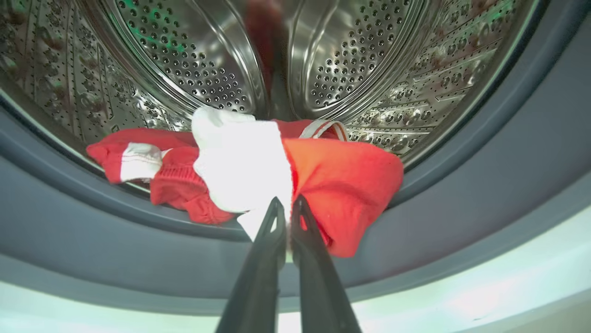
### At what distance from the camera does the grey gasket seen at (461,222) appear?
about 4.9in

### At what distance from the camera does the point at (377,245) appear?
about 6.1in

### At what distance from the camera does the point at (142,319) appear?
about 4.9in

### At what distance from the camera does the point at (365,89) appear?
about 16.7in

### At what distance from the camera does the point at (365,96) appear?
about 16.7in

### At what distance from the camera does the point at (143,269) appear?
about 5.3in

